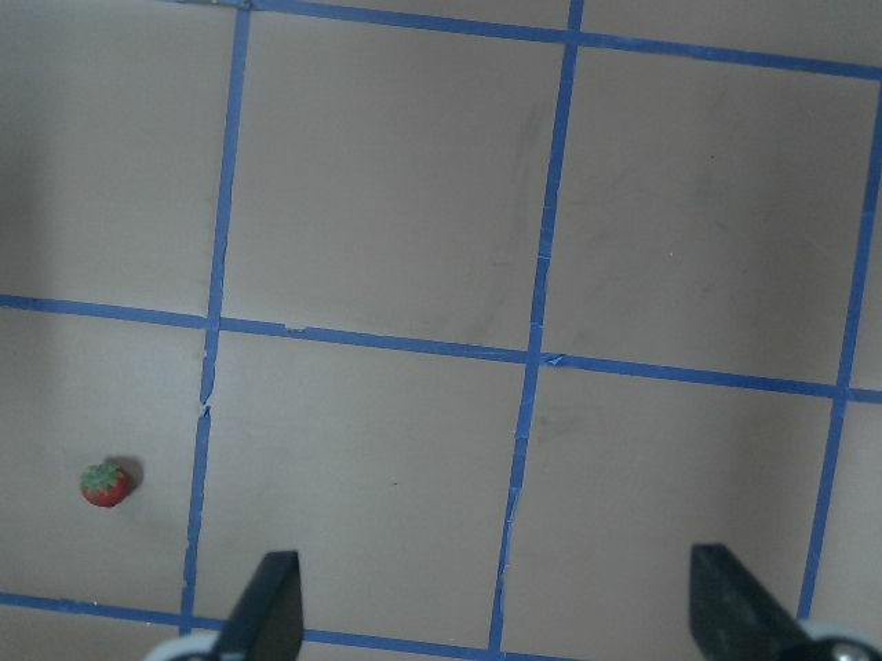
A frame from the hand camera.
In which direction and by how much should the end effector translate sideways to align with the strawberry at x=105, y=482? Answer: 26.2cm left to line up with the strawberry at x=105, y=482.
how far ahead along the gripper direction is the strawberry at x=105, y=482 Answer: Looks like 29.7cm.
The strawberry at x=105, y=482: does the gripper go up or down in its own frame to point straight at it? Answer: In the gripper's frame, pointing straight at the strawberry at x=105, y=482 requires the gripper to move down.
